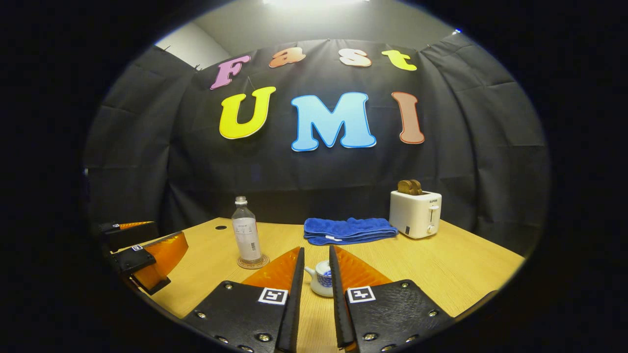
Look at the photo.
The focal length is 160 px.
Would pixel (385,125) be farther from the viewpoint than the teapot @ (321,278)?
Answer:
Yes
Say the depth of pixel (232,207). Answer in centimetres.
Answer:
Pixel (232,207) has a depth from the camera of 74.4 centimetres.
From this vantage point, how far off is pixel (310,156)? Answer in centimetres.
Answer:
The camera sees pixel (310,156) at a depth of 69.8 centimetres.
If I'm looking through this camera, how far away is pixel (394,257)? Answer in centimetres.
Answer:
From the viewpoint of this photo, pixel (394,257) is 34.8 centimetres away.
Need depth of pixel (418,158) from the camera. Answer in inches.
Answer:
From the viewpoint of this photo, pixel (418,158) is 25.9 inches away.
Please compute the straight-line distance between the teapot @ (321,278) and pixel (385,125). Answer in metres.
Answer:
Straight-line distance, the teapot @ (321,278) to pixel (385,125): 0.736 metres.
